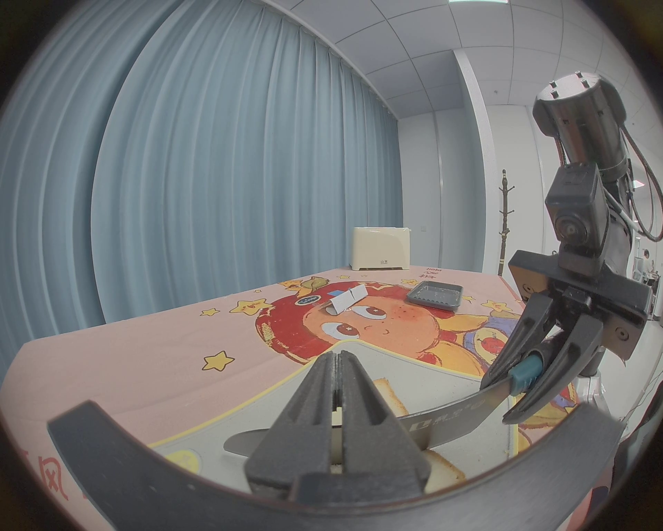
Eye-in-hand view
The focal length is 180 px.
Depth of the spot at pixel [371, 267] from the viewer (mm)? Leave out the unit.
646

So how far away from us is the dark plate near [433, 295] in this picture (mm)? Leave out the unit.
357

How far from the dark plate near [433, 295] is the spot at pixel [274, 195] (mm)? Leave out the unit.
925

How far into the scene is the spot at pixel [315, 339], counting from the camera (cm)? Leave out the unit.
22.3

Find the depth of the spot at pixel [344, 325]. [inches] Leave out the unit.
10.4

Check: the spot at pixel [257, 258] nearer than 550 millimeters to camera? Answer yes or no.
No.

